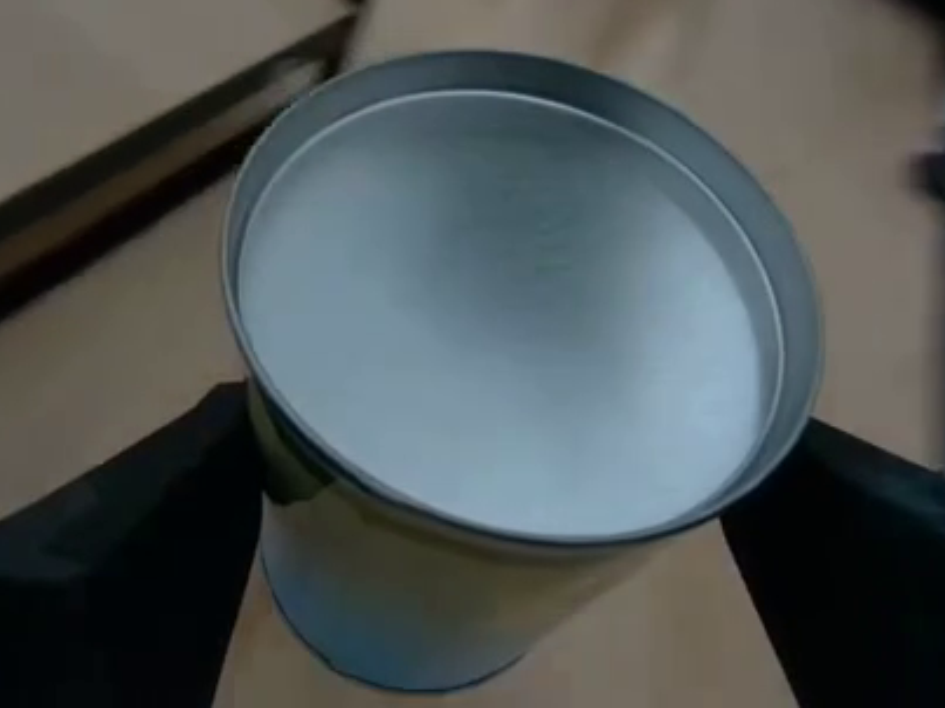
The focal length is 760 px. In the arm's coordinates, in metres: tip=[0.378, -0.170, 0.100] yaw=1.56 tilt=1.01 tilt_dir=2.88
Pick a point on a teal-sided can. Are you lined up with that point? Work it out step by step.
Teal-sided can: at (524, 301)
Spot straight below the gripper: (497, 426)
Gap right in the picture ≈ -0.009 m, ignoring height (the point only appears right of the landing spot because of the viewpoint)
Gap up in the picture ≈ 0.002 m
Picture right, in the arm's axes = (cos(yaw), sin(yaw)) = (cos(1.56), sin(1.56)) = (0.011, 1.000)
Picture up, in the arm's axes = (-sin(yaw), cos(yaw)) = (-1.000, 0.011)
Move = gap right · picture right + gap up · picture up = -0.009 · (0.011, 1.000) + 0.002 · (-1.000, 0.011) = (-0.002, -0.009) m
Goal = tip + move = (0.378, -0.170) + (-0.002, -0.009) = (0.376, -0.179) m
Distance to move = √((-0.002)² + (-0.009)²) = 0.009 m
Lined up (within 0.02 m)? 0.009 < 0.02, so yes
